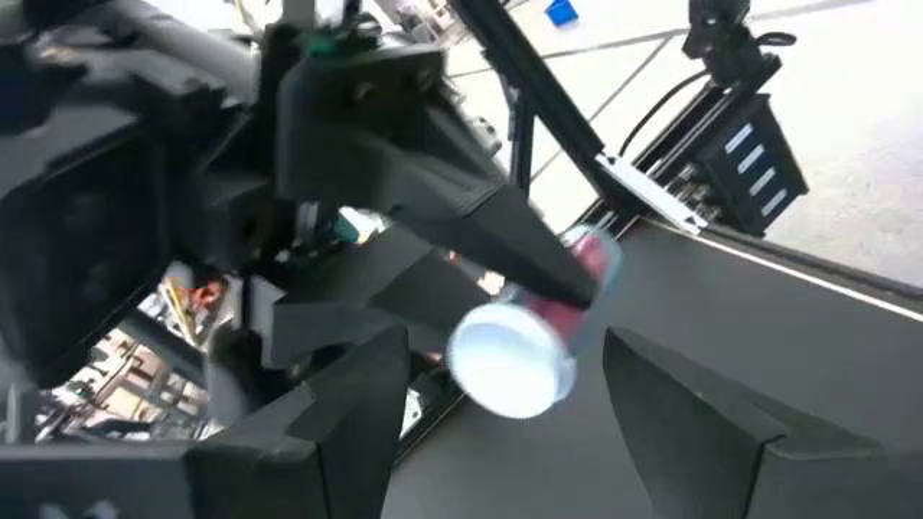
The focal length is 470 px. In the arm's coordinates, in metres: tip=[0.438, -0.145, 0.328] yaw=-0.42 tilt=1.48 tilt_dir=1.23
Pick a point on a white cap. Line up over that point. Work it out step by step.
White cap: pixel (511, 361)
Where the gripper would land: (508, 345)
Offset right in the image ≈ 0.002 m
Offset up in the image ≈ -0.009 m
Image right, in the arm's axes = (cos(yaw), sin(yaw)) = (cos(-0.42), sin(-0.42)) = (0.913, -0.408)
Image up, in the arm's axes = (-sin(yaw), cos(yaw)) = (0.408, 0.913)
Move = offset right * image right + offset up * image up = 0.002 * (0.913, -0.408) + (-0.009) * (0.408, 0.913) = (-0.002, -0.009) m
New position = tip + move = (0.438, -0.145) + (-0.002, -0.009) = (0.436, -0.154) m
Length of the move = sqrt((-0.002)^2 + (-0.009)^2) = 0.009 m
Lined up already (within 0.02 m)? 0.009 < 0.02, so yes
